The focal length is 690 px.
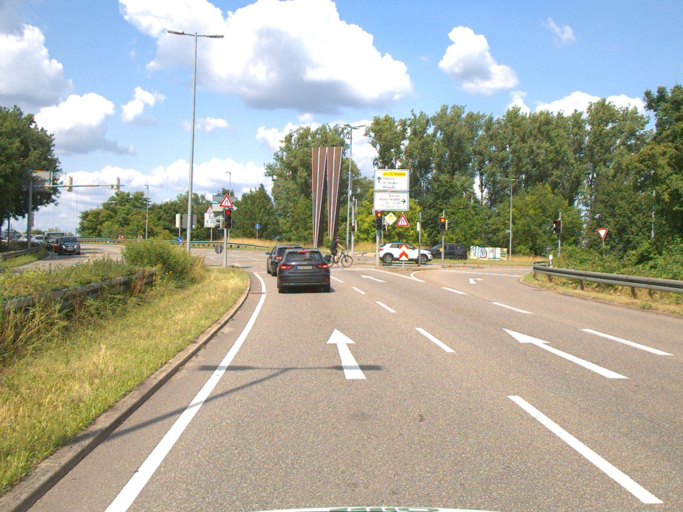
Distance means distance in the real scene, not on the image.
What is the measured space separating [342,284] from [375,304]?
8.43 meters

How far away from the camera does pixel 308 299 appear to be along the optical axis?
1964cm

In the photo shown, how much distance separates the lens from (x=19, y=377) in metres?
6.87

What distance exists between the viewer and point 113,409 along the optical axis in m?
6.05

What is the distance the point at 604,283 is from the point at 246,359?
17.7 meters

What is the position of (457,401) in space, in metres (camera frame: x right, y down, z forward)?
(1.17, 1.39, 6.93)

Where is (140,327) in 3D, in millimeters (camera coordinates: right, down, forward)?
(-3232, 1103, 11104)

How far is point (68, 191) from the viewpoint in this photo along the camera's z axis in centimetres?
5593

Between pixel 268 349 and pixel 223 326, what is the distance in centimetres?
282

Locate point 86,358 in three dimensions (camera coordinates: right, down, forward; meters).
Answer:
(-2.96, 1.14, 8.04)

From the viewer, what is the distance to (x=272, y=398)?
6913 millimetres

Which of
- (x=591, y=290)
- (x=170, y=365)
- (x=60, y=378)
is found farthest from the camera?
(x=591, y=290)

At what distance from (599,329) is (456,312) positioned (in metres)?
3.70

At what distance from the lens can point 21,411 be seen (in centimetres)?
558

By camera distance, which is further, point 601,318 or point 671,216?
point 671,216

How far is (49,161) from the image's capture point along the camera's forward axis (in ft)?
205

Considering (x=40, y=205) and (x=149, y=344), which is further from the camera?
(x=40, y=205)

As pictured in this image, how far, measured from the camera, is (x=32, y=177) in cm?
5368

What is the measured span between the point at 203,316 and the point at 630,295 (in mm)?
13065

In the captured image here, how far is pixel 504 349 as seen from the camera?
10.6 meters

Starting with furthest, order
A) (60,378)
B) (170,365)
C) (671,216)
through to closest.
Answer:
(671,216) > (170,365) > (60,378)

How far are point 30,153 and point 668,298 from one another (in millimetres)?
46937

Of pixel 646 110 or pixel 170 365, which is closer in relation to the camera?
pixel 170 365
